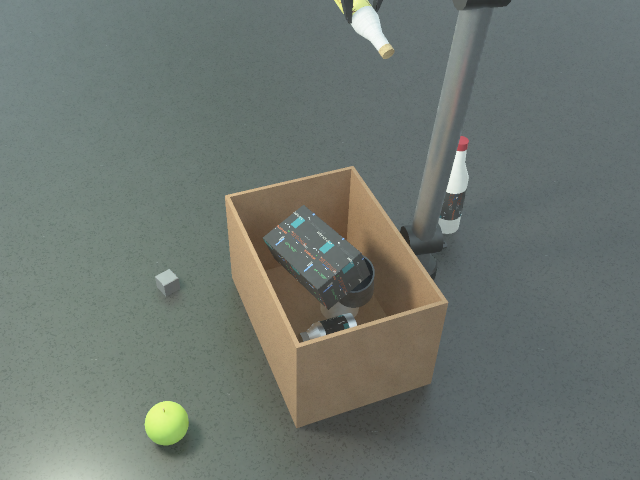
Quick one: depth of the block located at (167,282)? Tell me briefly.

About 1.44 m from the camera.

Quick one: depth of the box located at (317,256)? Tell me briefly.

About 1.23 m from the camera.

Quick one: depth of the surface at (243,363)? Tell me briefly.

About 1.34 m from the camera.

Quick one: depth of the bottle located at (455,191)? Tell me briefly.

About 1.52 m from the camera.

Quick one: depth of the surface at (534,467)? Tell me briefly.

About 1.20 m from the camera.

Quick one: depth of the surface at (367,224)? Tell me briefly.

About 1.40 m from the camera.

The surface at (450,92) and the surface at (133,114): which is further from the camera? Answer in a sentence.

It's the surface at (133,114).

